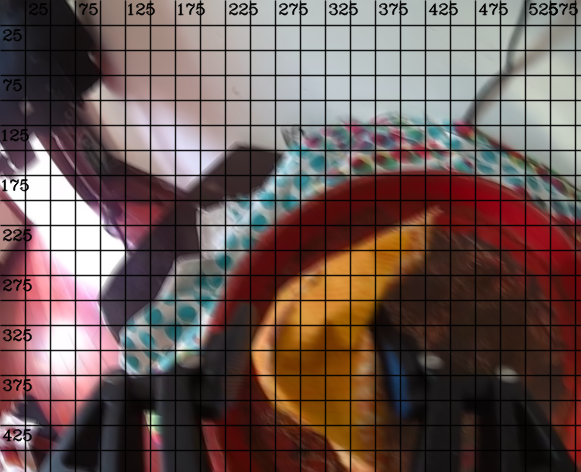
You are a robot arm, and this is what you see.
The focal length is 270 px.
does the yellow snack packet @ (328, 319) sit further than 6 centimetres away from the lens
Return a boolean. True
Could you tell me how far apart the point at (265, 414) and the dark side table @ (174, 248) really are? 38.0 centimetres.
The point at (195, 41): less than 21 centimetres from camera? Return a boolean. False
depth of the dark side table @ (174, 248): 46.7 centimetres.
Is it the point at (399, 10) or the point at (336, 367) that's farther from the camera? The point at (399, 10).
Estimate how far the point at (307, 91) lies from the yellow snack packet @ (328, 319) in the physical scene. 42.8 centimetres.
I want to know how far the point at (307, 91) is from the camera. 41.7 centimetres.
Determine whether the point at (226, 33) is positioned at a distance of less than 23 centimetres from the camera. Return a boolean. False
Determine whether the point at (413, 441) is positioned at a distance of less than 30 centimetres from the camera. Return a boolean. True
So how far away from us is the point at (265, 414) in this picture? 15.7 centimetres.
